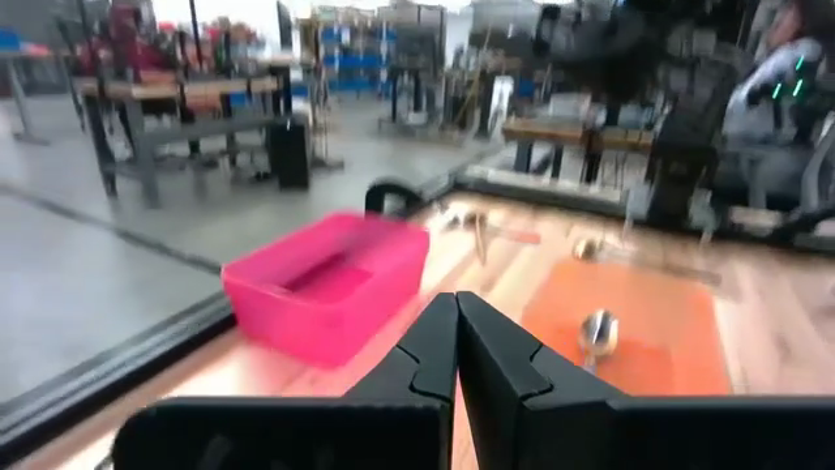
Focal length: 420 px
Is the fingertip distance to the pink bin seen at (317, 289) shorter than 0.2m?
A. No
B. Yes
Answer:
A. No
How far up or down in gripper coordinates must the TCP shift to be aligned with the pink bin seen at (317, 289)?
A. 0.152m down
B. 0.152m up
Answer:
A. 0.152m down
